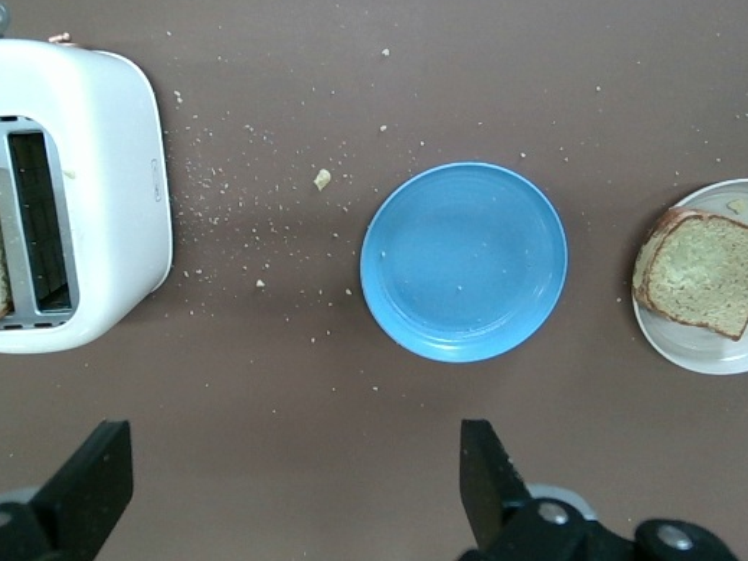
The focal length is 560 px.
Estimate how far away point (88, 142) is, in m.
0.376
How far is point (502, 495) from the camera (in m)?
0.113
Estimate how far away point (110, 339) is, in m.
0.572
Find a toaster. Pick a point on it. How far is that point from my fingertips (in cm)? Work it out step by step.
Where the fingertips would meet: pixel (298, 432), depth: about 16.4 cm
Toaster: pixel (61, 117), depth: about 36.7 cm
Forward = object depth - fingertip depth = 36.7 - 16.4 = 20.3 cm
Right of the fingertips: about -16.9 cm
Down from the fingertips: about -13.1 cm
Distance = sqrt(forward^2 + right^2 + down^2) = sqrt(20.3^2 + (-16.9)^2 + (-13.1)^2) = 29.5 cm
